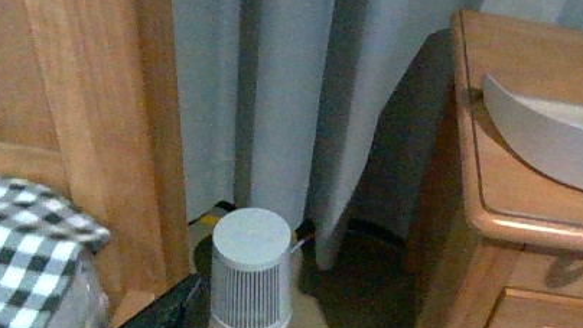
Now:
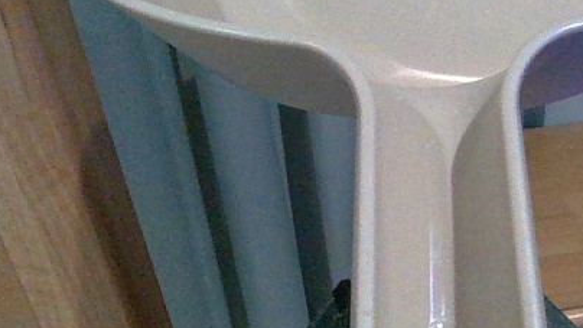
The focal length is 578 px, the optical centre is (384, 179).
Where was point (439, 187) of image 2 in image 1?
moved
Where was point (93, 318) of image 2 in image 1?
[96, 70]
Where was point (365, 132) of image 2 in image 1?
moved
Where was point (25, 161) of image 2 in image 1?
out of view
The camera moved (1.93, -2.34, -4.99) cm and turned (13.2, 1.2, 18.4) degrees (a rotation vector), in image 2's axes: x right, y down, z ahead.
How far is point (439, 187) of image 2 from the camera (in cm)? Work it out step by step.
Same point in image 1: it moved, so can't triangulate
Estimated depth ≈ 10.7 cm
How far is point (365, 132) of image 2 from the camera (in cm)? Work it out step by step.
Same point in image 1: it moved, so can't triangulate
Estimated depth ≈ 9.4 cm
